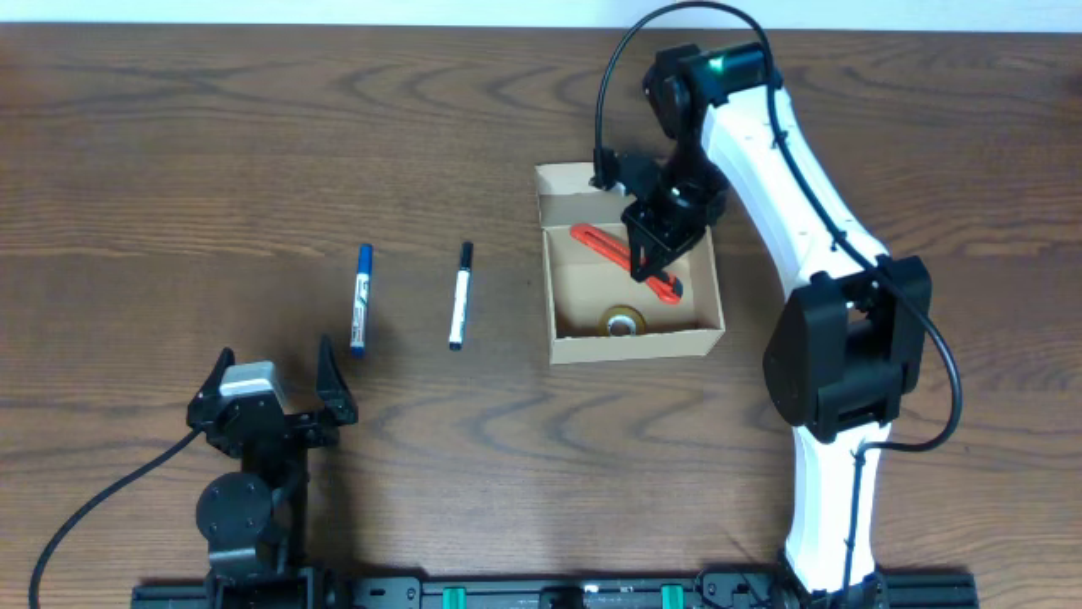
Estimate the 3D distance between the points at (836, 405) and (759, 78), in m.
0.26
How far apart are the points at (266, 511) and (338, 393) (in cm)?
13.9
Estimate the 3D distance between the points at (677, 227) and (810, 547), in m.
0.31
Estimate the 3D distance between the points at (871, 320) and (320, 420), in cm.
46.4
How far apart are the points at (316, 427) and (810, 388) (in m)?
0.42
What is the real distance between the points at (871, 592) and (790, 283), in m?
0.32
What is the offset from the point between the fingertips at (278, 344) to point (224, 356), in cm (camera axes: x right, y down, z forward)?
-4.6, 1.0, -1.7
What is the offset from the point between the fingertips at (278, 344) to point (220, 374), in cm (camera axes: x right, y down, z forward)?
-4.3, 2.7, -3.1
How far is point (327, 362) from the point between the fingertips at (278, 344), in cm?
6.8
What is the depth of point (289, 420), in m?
0.69
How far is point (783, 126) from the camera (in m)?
0.59
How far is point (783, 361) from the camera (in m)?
0.56
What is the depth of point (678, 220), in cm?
74.6
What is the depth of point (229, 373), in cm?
74.4
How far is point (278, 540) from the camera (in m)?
0.61
